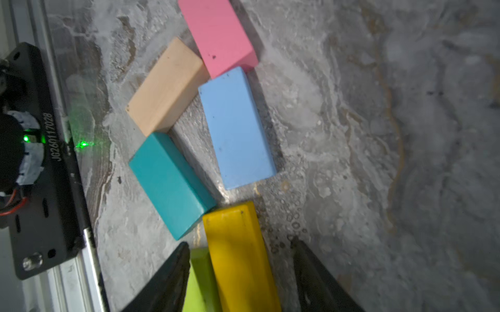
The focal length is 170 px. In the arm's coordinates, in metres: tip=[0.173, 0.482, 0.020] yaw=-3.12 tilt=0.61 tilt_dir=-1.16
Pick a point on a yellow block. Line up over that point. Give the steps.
Yellow block: pixel (238, 256)
Where the gripper would land: (243, 252)
Offset right in the image ≈ -0.002 m
Offset up in the image ≈ 0.000 m
Image right, in the arm's axes = (cos(yaw), sin(yaw)) = (cos(-3.12), sin(-3.12)) = (-1.000, -0.022)
Image up, in the arm's axes = (-sin(yaw), cos(yaw)) = (0.022, -1.000)
Move = offset right × image right + offset up × image up = -0.002 × (-1.000, -0.022) + 0.000 × (0.022, -1.000) = (0.002, 0.000) m
New position = tip + move = (0.173, 0.482) + (0.002, 0.000) = (0.175, 0.482) m
Length of the move = √(0.002² + 0.000²) = 0.002 m
Lined up already (within 0.02 m)? 0.002 < 0.02, so yes
